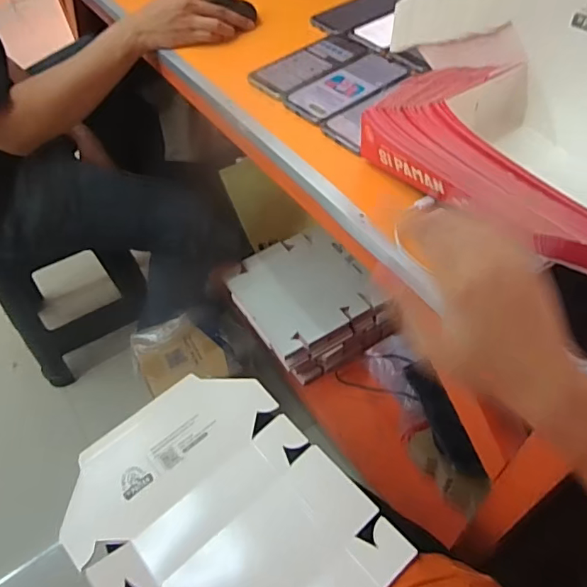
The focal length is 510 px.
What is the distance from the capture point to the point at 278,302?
1.143 metres

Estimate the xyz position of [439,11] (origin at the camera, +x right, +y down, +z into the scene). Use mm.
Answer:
(150, -288, 522)

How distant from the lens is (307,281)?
116.3 centimetres

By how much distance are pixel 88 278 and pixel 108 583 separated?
1180 millimetres

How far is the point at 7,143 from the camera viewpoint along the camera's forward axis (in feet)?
2.645

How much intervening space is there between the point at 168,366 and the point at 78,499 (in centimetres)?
53.2

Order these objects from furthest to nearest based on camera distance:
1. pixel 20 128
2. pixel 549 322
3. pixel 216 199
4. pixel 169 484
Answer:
1. pixel 216 199
2. pixel 20 128
3. pixel 169 484
4. pixel 549 322

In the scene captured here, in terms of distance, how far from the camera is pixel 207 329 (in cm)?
113.1

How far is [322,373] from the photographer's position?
3.850 feet

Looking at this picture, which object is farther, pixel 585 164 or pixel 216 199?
pixel 216 199

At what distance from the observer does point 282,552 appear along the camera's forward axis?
0.584 m

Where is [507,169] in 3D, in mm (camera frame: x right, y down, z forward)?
(171, -99, 406)

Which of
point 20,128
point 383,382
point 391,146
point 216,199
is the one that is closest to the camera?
point 391,146

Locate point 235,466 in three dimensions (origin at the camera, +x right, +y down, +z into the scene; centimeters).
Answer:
(-7.2, 21.6, 63.7)

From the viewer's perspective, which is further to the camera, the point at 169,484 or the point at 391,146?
the point at 169,484

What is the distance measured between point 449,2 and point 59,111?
0.607 meters

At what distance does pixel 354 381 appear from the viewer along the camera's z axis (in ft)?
3.794

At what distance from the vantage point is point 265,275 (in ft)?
3.912

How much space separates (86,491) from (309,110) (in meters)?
0.539

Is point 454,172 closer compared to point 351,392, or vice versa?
point 454,172

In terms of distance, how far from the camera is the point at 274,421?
0.663 meters

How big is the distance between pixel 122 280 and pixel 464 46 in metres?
1.093

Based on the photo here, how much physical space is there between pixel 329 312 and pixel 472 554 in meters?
0.546
